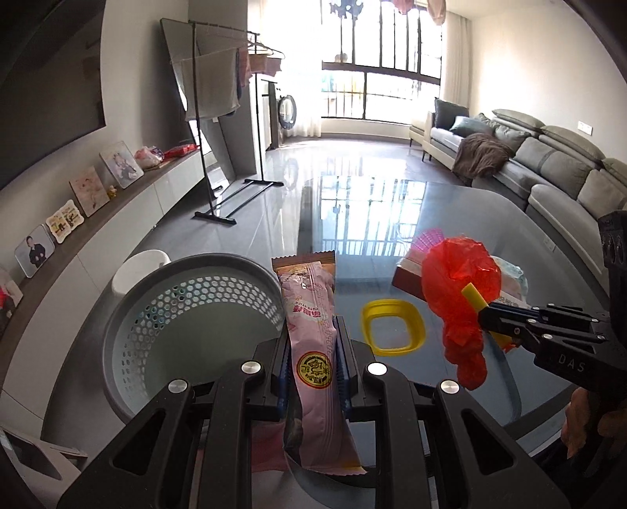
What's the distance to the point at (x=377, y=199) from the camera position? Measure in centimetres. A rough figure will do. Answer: 53 centimetres
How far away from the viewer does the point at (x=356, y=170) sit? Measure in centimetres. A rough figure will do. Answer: 207 centimetres
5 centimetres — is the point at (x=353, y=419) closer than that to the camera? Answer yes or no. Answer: no
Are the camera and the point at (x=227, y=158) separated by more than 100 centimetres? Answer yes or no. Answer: yes
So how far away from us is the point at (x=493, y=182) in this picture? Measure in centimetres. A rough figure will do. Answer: 115 centimetres
